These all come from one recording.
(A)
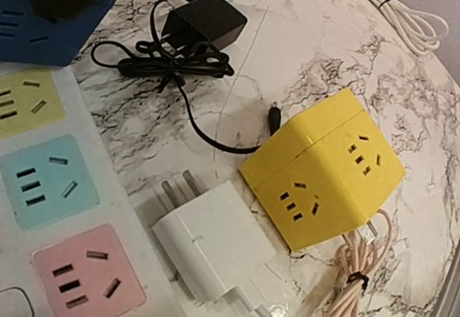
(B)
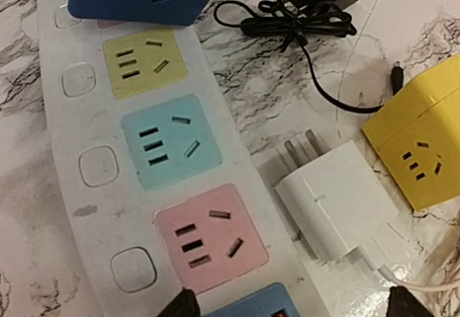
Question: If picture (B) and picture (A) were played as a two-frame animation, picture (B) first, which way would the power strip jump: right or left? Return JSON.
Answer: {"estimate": "left"}

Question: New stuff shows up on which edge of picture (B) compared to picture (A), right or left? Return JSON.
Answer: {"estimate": "left"}

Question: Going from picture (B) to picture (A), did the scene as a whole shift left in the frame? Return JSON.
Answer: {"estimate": "yes"}

